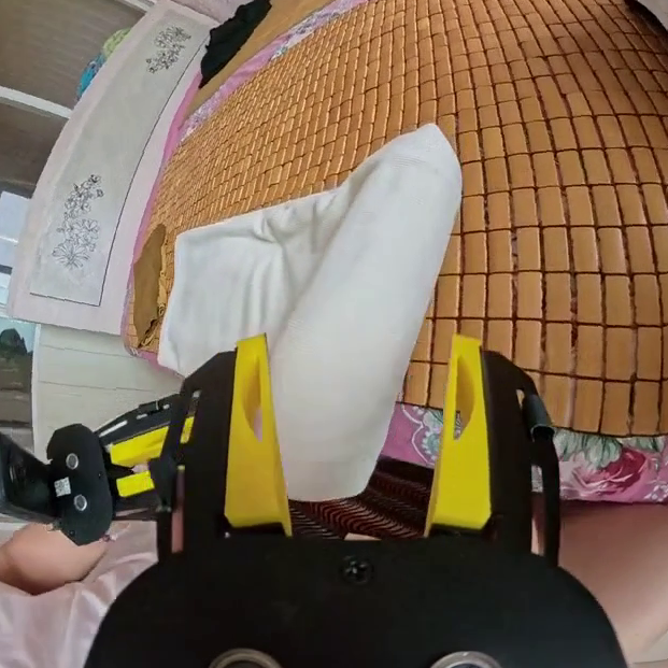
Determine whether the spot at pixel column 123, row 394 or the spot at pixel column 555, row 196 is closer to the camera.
spot at pixel column 555, row 196
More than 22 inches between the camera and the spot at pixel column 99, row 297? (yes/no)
Yes
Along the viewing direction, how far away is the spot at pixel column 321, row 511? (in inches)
21.8
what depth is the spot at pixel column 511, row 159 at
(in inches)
9.8
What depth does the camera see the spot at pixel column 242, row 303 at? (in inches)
17.2
